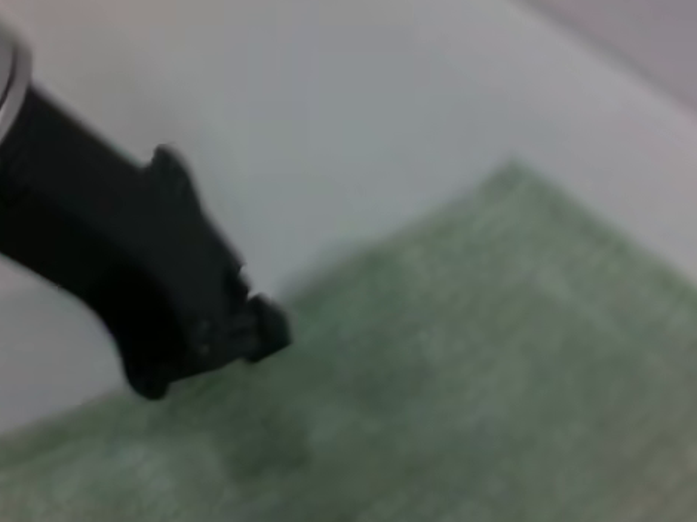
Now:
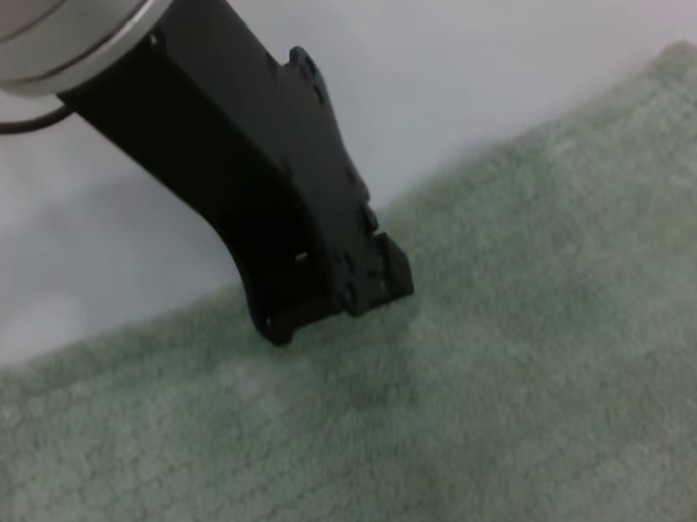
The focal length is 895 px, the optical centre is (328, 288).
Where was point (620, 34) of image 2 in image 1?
[467, 152]
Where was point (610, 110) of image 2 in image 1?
[455, 218]
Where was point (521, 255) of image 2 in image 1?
[378, 344]
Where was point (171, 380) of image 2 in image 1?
[79, 464]
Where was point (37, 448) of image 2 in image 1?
out of view
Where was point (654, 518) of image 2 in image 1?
out of view
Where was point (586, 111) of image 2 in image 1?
[435, 220]
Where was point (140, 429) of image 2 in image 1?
[52, 508]
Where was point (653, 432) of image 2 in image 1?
[480, 488]
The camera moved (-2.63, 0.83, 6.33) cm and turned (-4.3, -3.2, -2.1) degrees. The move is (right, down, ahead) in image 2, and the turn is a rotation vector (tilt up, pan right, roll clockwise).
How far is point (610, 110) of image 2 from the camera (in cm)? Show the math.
Match in image 1: (455, 218)
Lens distortion: small
Corrected for the turn = (455, 218) rotated by (4.3, 3.2, 2.1) degrees = (512, 155)
Shift in x = 512 - 610 = -98 px
Pixels from centre = 512 - 328 = 184 px
Depth = (focal length * move right - pixels from centre * move ahead) / shift = (895 * (-2.63) - 184 * 6.33) / (-98) = (-2353.85 - 1164.72) / (-98) = -3518.57 / (-98) = 35.9 cm
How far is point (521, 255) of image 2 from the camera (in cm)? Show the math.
Match in image 1: (378, 344)
Lens distortion: small
Corrected for the turn = (378, 344) rotated by (4.3, 3.2, 2.1) degrees = (427, 280)
Shift in x = 427 - 521 = -94 px
Pixels from centre = 427 - 328 = 99 px
Depth = (focal length * move right - pixels from centre * move ahead) / shift = (895 * (-2.63) - 99 * 6.33) / (-94) = (-2353.85 - 626.67) / (-94) = -2980.52 / (-94) = 31.7 cm
